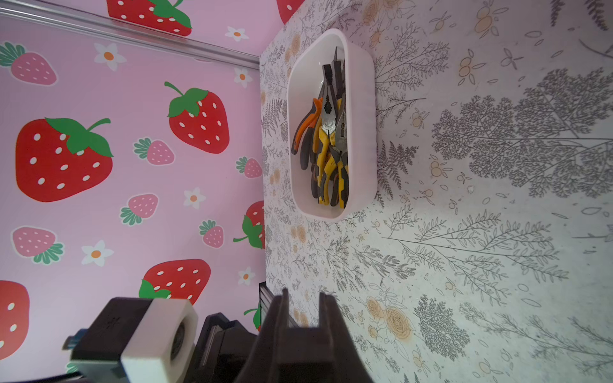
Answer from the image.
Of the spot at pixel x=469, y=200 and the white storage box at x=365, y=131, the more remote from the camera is the white storage box at x=365, y=131.
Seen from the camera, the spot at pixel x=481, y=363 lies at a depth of 8.6 inches.
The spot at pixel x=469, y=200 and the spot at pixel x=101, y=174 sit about 30.4 inches from each other.
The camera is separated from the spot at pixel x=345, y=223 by 15.0 inches.
